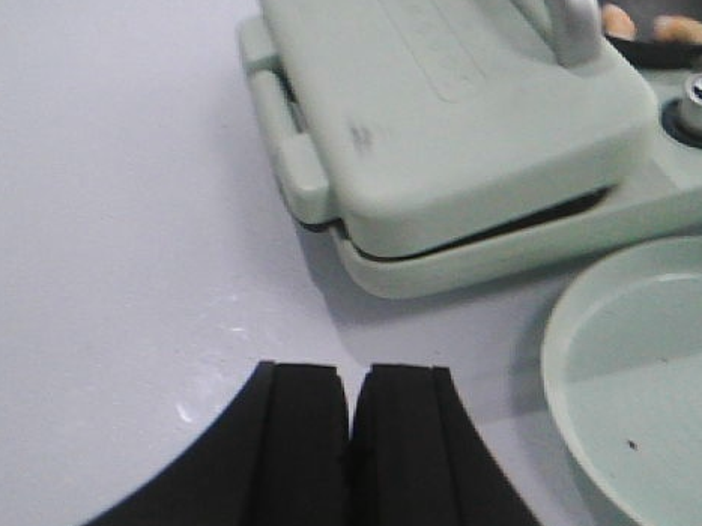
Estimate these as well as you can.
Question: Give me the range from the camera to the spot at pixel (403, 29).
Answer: ~42.2 centimetres.

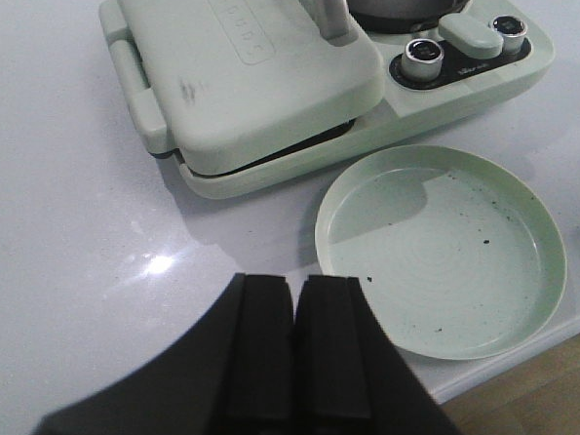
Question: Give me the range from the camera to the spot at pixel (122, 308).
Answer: ~36.5 centimetres.

